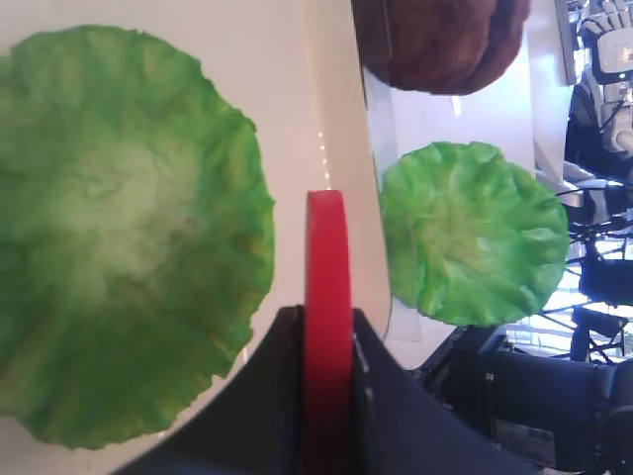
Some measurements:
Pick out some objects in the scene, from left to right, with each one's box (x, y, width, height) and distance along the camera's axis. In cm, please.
- green lettuce leaf: [0, 26, 274, 422], 14.7 cm
- brown bun: [357, 0, 173, 95], 23.5 cm
- green lettuce leaf: [381, 142, 189, 184], 28.7 cm

